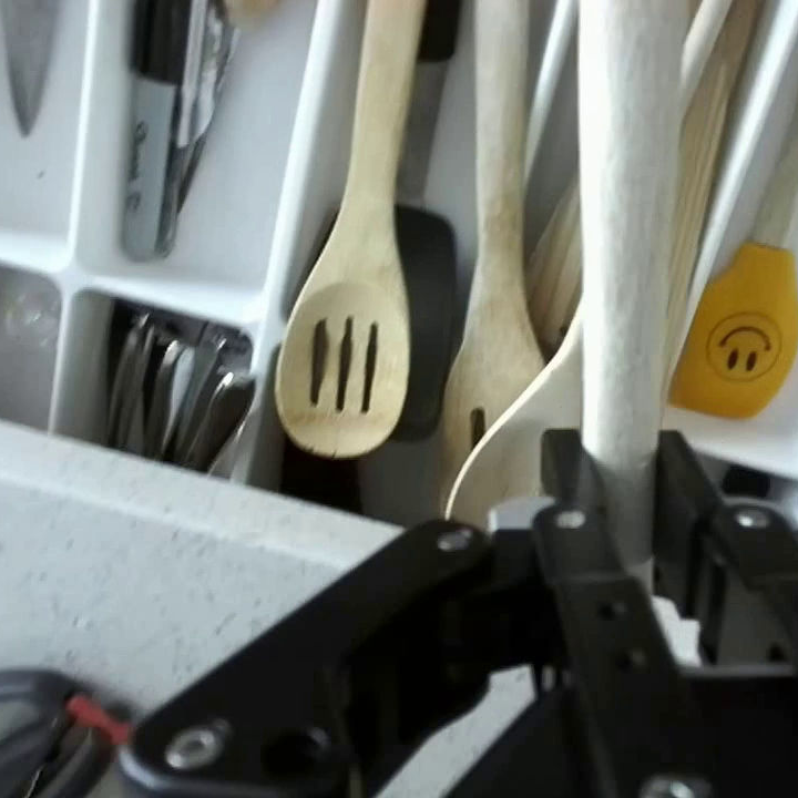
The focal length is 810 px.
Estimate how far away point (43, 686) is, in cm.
30.6
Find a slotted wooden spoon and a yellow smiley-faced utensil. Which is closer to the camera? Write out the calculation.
Slotted wooden spoon: pixel (345, 354), depth ≈ 36.2 cm
Yellow smiley-faced utensil: pixel (742, 334), depth ≈ 40.2 cm
Compare the depths: 36.2 < 40.2
Closer to the camera: slotted wooden spoon
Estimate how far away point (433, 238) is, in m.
0.391
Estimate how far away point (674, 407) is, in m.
0.422
